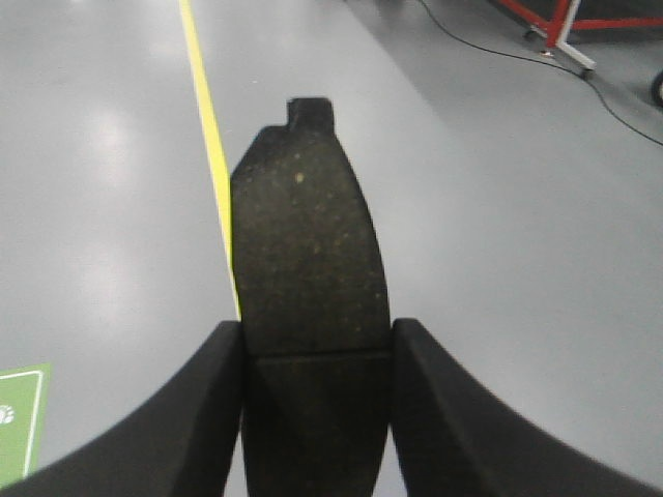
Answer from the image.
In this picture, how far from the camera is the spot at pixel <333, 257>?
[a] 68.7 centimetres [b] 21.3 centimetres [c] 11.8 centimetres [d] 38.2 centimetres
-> c
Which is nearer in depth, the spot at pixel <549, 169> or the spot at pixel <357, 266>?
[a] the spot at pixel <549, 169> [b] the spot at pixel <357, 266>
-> b
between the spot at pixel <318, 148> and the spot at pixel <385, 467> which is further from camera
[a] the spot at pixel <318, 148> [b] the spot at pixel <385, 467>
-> b
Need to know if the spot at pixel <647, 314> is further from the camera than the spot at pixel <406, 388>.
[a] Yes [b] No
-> a
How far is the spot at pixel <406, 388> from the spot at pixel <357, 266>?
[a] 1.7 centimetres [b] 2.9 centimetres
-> b
